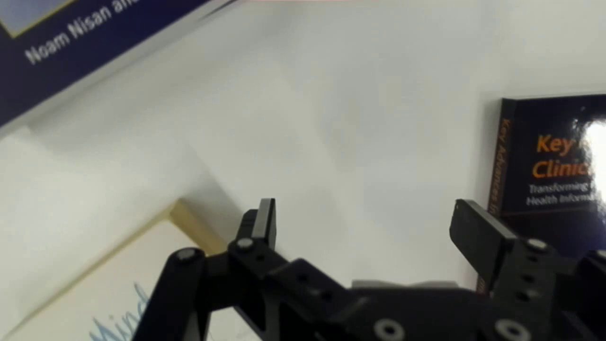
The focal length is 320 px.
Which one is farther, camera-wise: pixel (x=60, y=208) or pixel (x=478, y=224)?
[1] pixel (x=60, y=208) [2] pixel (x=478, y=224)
1
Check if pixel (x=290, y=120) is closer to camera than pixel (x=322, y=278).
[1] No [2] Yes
1
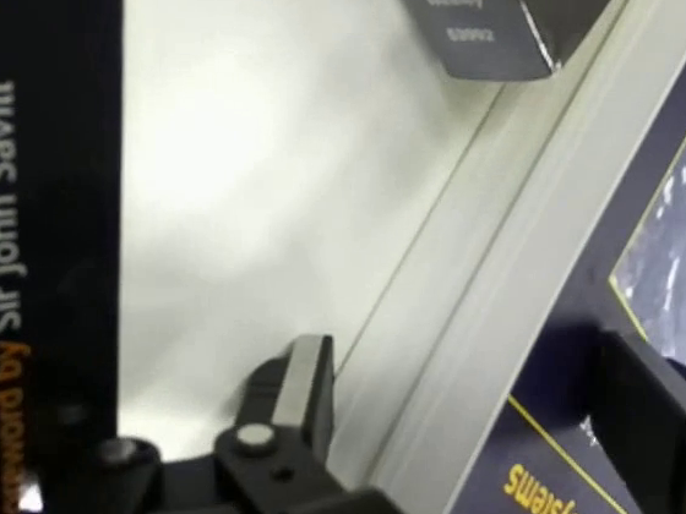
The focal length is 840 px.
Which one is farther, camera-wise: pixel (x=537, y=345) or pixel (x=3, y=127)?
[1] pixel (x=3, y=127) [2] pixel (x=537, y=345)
2
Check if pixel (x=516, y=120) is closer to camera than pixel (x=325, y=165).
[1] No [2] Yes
1
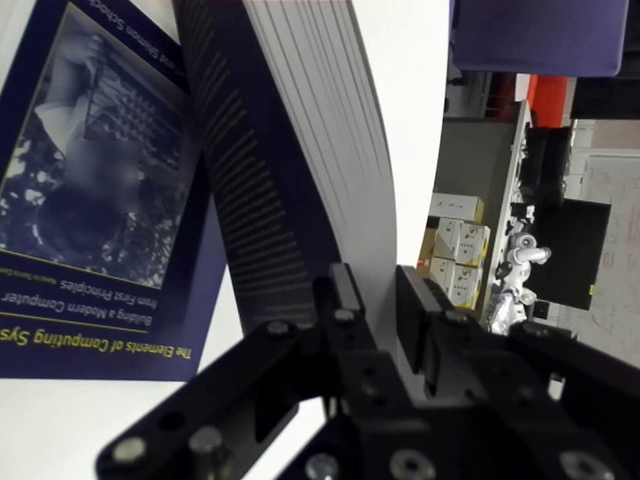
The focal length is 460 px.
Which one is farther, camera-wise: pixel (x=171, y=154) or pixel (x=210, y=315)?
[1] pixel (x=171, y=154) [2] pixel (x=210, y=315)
2
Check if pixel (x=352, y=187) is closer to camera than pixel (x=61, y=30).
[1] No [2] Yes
2
